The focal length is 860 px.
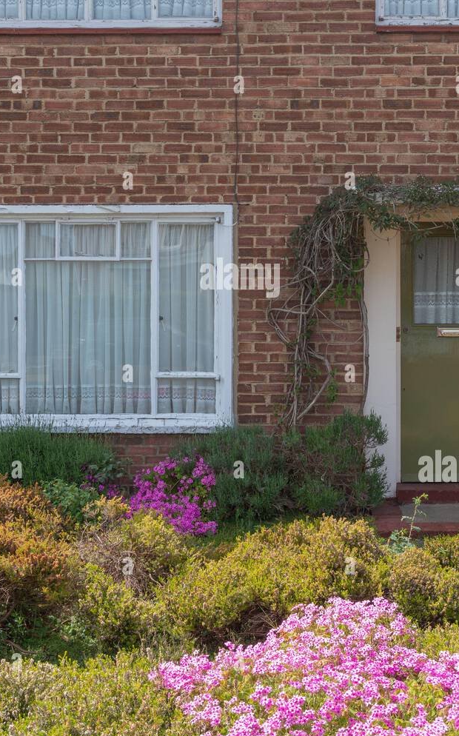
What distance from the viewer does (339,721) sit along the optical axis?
3.40 m

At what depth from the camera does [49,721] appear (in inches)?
137

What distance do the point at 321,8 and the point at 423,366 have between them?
345 cm

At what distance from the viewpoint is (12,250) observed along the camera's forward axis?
8.04m

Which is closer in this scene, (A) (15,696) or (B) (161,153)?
(A) (15,696)

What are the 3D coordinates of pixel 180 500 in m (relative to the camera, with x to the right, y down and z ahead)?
(-0.41, 1.12, 7.34)

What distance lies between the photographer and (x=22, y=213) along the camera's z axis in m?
7.87

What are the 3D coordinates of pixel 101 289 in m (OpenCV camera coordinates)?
(-1.20, -0.73, 8.03)

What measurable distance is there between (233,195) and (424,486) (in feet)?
10.5

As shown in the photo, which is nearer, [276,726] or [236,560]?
[276,726]

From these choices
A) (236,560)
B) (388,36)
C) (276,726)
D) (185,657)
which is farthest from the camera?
(388,36)

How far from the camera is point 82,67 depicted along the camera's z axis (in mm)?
7744

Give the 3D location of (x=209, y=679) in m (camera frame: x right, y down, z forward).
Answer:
(-0.08, 1.31, 3.71)

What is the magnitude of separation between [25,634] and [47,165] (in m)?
4.41

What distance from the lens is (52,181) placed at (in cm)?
782

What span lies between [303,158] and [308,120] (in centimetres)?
35

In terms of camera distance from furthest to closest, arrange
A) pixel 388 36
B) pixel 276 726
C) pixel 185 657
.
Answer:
pixel 388 36 → pixel 185 657 → pixel 276 726

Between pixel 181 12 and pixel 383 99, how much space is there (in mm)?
2045

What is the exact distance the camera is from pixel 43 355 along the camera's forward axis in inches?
318

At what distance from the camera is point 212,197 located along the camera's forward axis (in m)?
7.77

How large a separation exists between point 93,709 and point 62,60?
6.02m

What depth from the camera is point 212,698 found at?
356 centimetres

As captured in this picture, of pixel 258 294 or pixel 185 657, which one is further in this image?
pixel 258 294
